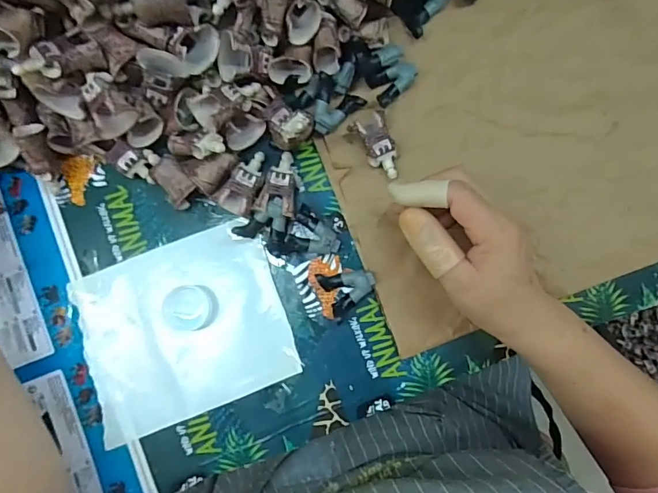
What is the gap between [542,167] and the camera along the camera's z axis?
1.047 ft

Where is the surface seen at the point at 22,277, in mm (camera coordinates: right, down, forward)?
(-218, 22, 343)

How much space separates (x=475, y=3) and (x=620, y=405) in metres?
0.310

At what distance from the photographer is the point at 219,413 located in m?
0.327

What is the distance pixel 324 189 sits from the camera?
13.29 inches

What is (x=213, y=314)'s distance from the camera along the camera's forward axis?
33.0 centimetres

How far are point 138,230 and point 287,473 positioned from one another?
0.750ft

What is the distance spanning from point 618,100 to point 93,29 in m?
0.370

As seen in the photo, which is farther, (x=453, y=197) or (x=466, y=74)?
(x=466, y=74)

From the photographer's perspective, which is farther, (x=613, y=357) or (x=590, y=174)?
(x=590, y=174)

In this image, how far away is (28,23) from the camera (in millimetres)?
278

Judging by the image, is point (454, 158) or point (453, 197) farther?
point (454, 158)

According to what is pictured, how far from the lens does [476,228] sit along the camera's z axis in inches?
10.36

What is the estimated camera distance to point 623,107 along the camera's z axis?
31.6 centimetres

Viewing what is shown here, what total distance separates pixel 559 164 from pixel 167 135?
0.941 ft

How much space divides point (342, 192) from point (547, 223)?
153 millimetres

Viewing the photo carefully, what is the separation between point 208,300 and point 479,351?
20.0 cm

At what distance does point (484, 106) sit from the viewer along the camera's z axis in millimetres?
329

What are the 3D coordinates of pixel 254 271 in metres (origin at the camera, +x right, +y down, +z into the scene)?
(-0.053, 0.018, 0.332)

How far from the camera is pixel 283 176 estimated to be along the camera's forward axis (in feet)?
1.062

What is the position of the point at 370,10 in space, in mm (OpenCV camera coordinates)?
(33, -181, 336)
